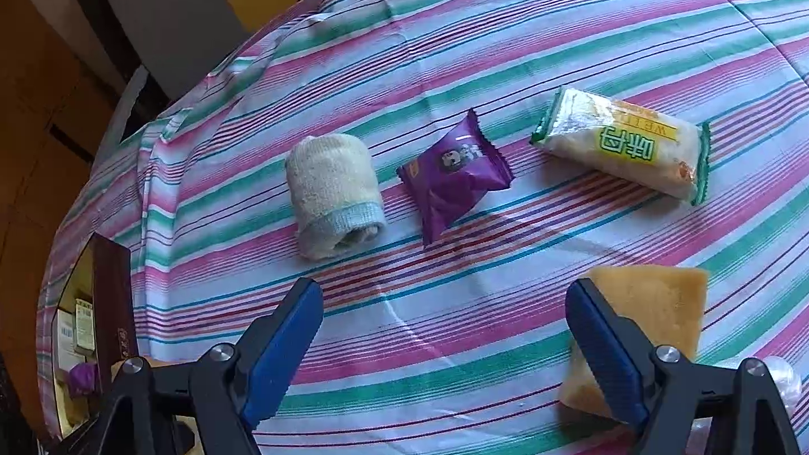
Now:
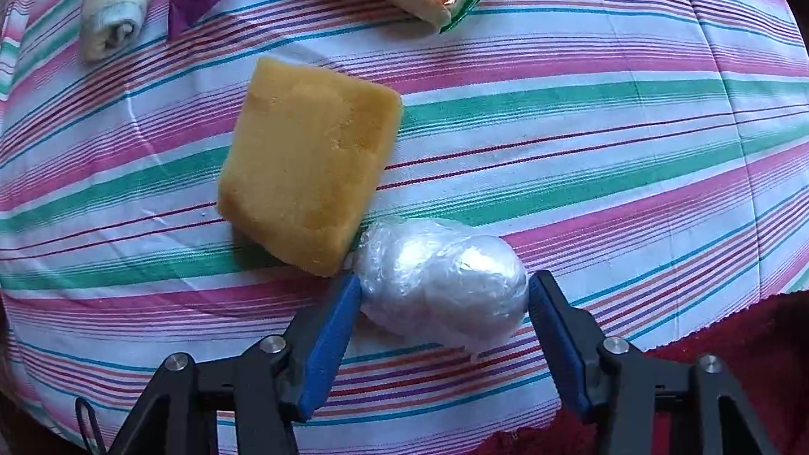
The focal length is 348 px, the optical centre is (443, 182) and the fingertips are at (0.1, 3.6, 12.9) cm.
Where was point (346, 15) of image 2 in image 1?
[608, 203]
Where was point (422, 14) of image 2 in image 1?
[670, 191]
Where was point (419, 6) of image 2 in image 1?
[668, 185]
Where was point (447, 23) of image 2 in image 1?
[695, 196]
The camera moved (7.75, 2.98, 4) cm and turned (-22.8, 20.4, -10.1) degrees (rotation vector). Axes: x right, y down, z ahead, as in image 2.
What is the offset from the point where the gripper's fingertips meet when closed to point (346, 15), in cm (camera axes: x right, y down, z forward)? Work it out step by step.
Match in image 1: (608, 203)
Lens distortion: too large to triangulate
Depth: about 15.5 cm
Right of the camera: about -4.8 cm
Down from the camera: about -8.4 cm
From the fingertips = (right, down, depth) - fingertips = (-4.8, -8.4, 15.5) - (0.1, 3.6, 12.9) = (-4.9, -12.0, 2.6) cm
Between the fingers? no
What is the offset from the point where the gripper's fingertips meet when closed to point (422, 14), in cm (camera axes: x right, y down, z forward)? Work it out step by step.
Match in image 1: (670, 191)
Lens distortion: too large to triangulate
Depth: about 14.9 cm
Right of the camera: about -1.0 cm
Down from the camera: about -7.9 cm
From the fingertips = (right, down, depth) - fingertips = (-1.0, -7.9, 14.9) - (0.1, 3.6, 12.9) = (-1.1, -11.5, 2.0) cm
Between the fingers? no
